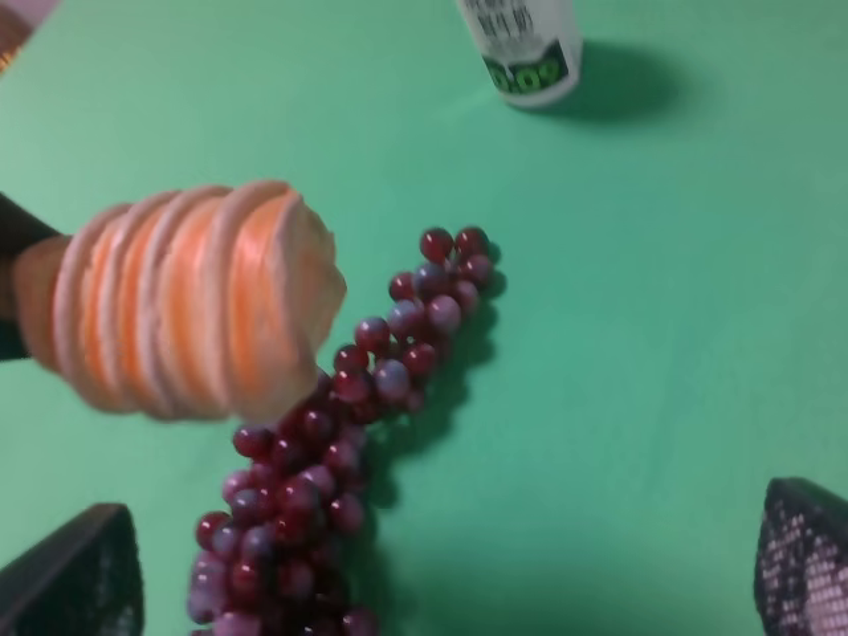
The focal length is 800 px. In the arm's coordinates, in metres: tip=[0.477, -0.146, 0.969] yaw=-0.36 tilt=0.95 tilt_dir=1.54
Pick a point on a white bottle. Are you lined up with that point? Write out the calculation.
White bottle: at (524, 47)
Going straight down, the gripper lands: below the image
Offset right in the image ≈ -0.037 m
Offset up in the image ≈ 0.326 m
Image right, in the arm's axes = (cos(yaw), sin(yaw)) = (cos(-0.36), sin(-0.36)) = (0.936, -0.352)
Image up, in the arm's axes = (-sin(yaw), cos(yaw)) = (0.352, 0.936)
Move = offset right * image right + offset up * image up = -0.037 * (0.936, -0.352) + 0.326 * (0.352, 0.936) = (0.080, 0.318) m
Target = tip + move = (0.477, -0.146) + (0.080, 0.318) = (0.557, 0.172) m
Length of the move = sqrt(0.080^2 + 0.318^2) = 0.328 m
Lined up (within 0.02 m)? 0.328 >= 0.02, so no
